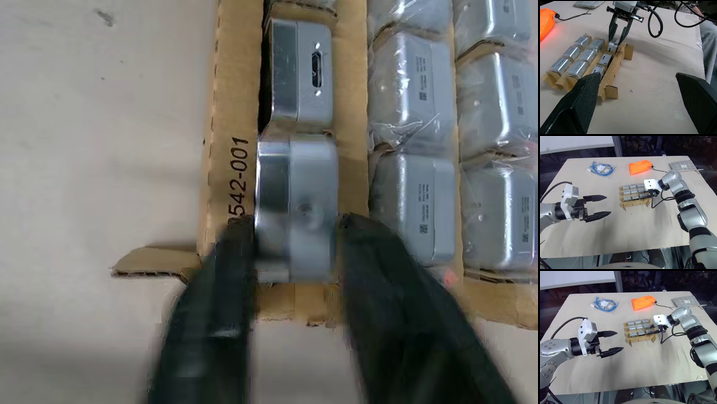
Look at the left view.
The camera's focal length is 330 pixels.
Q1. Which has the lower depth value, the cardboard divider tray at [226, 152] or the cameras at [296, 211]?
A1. cameras

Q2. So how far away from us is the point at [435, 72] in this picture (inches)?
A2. 4.8

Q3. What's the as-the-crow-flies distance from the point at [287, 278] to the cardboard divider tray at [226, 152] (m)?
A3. 0.047

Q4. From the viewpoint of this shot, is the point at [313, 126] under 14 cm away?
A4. Yes.

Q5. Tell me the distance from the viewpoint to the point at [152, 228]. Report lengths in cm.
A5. 12.3

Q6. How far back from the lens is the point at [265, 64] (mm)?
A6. 117

